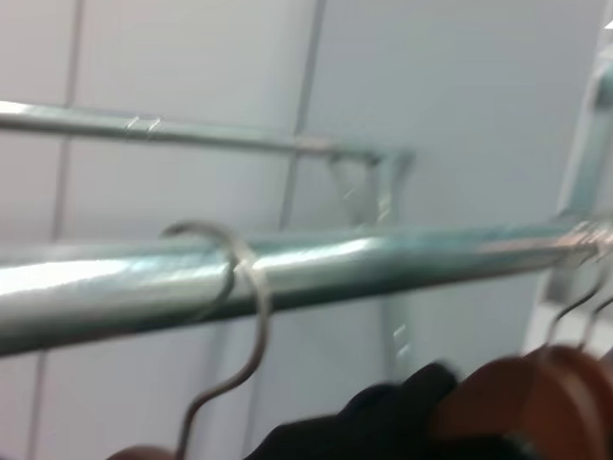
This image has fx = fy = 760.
how far is the point at (125, 418) from the clothes rack at (423, 255) in real life

84.9 cm

I'm wondering how far the point at (557, 68) is from the point at (424, 410).

57.5 cm

Verify: the point at (424, 410) has smaller depth from the camera than the clothes rack at (423, 255). Answer yes or no.

no

Could you estimate how far the point at (347, 376) is from the camera?

114.9 cm

Depth to the point at (290, 409), please.

122.8 cm

The point at (557, 68) nearer to the lens than the point at (283, 389)? Answer yes or no.

yes

Give the depth of the point at (417, 193) relative to the camera.

104.8 cm

